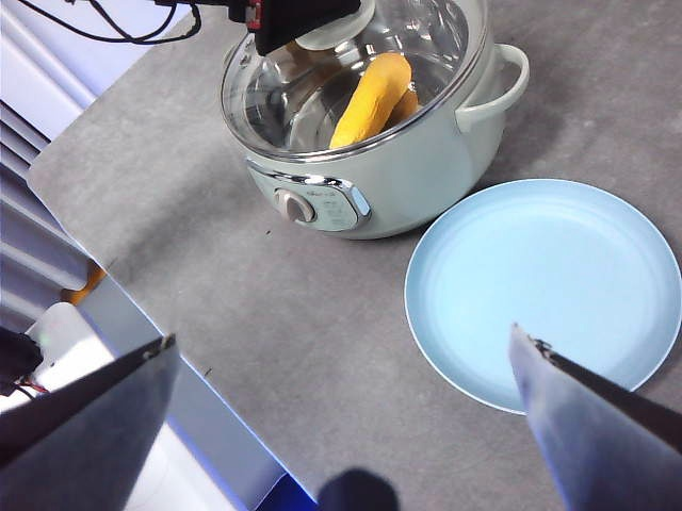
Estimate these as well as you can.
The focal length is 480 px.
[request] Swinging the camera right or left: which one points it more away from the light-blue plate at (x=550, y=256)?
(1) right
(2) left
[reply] 2
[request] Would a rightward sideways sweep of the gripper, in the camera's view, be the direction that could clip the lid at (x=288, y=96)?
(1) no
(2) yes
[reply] 1
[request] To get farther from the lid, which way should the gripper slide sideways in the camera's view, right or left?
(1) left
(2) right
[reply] 2
